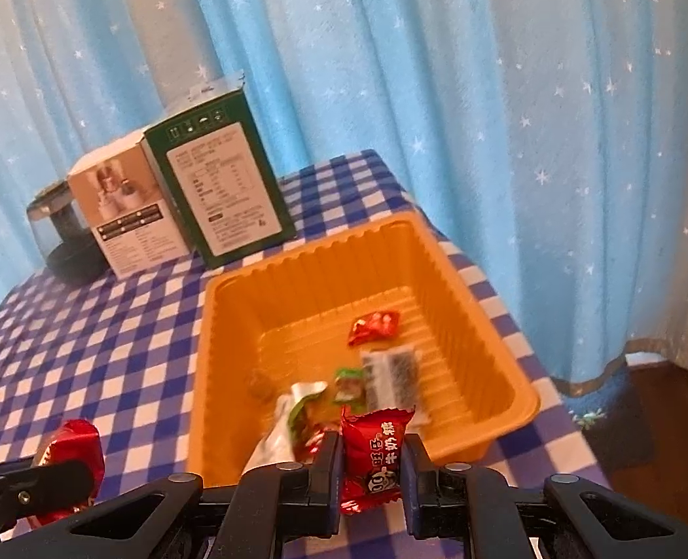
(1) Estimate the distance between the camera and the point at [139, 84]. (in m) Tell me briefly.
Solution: Somewhere near 0.892 m.
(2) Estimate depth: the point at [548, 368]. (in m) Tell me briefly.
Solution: The depth is 1.126 m.
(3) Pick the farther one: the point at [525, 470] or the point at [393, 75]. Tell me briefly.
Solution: The farther one is the point at [393, 75].
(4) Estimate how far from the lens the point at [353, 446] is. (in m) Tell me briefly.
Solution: 0.134 m, roughly.
